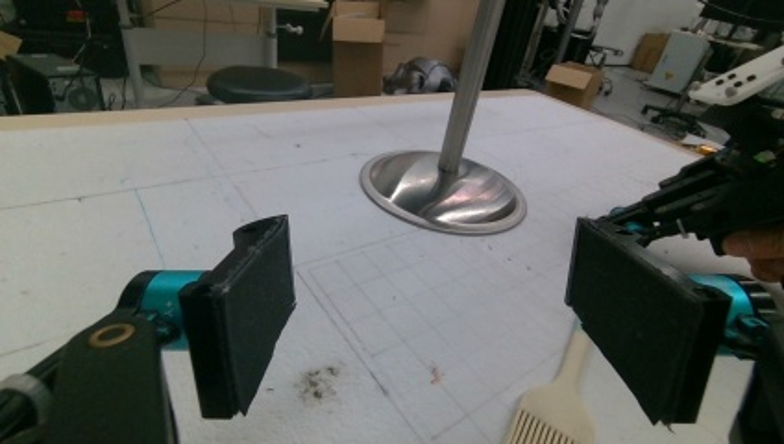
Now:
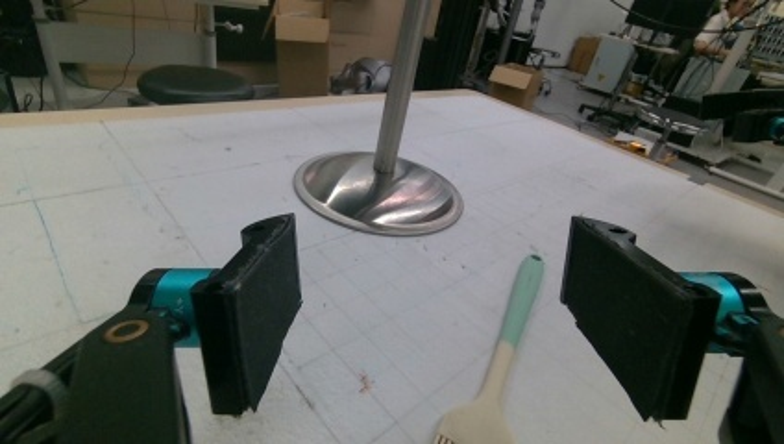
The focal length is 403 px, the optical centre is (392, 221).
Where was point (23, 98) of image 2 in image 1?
[108, 98]
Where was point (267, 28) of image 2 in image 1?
[324, 30]
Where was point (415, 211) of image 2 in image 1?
[478, 211]
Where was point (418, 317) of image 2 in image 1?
[485, 315]
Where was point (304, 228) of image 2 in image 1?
[370, 224]
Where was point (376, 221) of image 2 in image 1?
[440, 219]
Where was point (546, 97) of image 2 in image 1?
[606, 97]
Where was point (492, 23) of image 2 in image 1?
[550, 20]
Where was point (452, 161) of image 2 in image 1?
[514, 162]
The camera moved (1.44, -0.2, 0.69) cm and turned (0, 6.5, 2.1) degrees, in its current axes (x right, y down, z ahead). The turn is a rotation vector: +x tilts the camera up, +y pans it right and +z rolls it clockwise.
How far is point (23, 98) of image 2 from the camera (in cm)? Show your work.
Same point in image 1: (108, 98)
Lens distortion: small
Without the rotation = (108, 98) rotated by (0, -6.5, -2.1) degrees = (28, 99)
Disparity in x = 28 - 23 = 5 px, too small to triangulate
Estimated depth ≈ 155.6 cm
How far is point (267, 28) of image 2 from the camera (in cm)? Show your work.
Same point in image 1: (324, 30)
Lens distortion: small
Without the rotation = (324, 30) rotated by (0, -6.5, -2.1) degrees = (269, 28)
Disparity in x = 269 - 267 = 2 px, too small to triangulate
Estimated depth ≈ 227.6 cm
